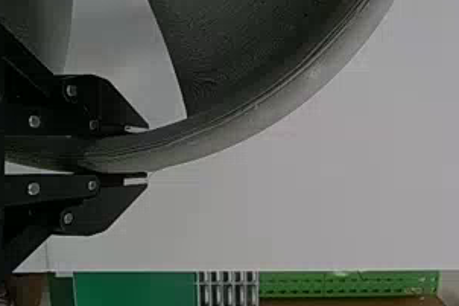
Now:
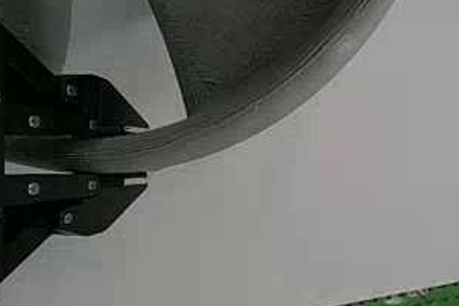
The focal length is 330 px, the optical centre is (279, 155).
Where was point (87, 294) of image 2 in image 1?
[109, 232]
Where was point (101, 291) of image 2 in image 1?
[120, 232]
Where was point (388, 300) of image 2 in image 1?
[330, 272]
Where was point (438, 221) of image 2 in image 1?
[361, 229]
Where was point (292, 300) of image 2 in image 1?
[252, 262]
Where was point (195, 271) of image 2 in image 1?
[189, 231]
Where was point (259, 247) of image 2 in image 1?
[236, 223]
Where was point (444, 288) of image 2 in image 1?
[379, 271]
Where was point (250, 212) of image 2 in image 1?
[235, 198]
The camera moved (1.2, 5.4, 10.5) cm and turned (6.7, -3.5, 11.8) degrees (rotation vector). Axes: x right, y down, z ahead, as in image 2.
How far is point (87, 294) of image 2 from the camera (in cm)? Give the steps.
Match in image 1: (109, 232)
Lens distortion: small
Corrected for the turn = (109, 232) rotated by (-6.7, 3.5, -11.8) degrees = (151, 303)
Parallax in x = 151 - 87 = 64 px
Pixels from centre = 151 - 279 = -128 px
Depth = (focal length × move right - pixels from centre × move ahead) / parallax = (330 × 1.2 - (-128) × 10.5) / 64 = (396 - (-1344)) / 64 = 1740 / 64 = 27.2 cm
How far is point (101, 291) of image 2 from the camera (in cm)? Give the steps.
Match in image 1: (120, 232)
Lens distortion: small
Corrected for the turn = (120, 232) rotated by (-6.7, 3.5, -11.8) degrees = (161, 301)
Parallax in x = 161 - 101 = 60 px
Pixels from centre = 161 - 279 = -118 px
Depth = (focal length × move right - pixels from centre × move ahead) / parallax = (330 × 1.2 - (-118) × 10.5) / 60 = (396 - (-1239)) / 60 = 1635 / 60 = 27.2 cm
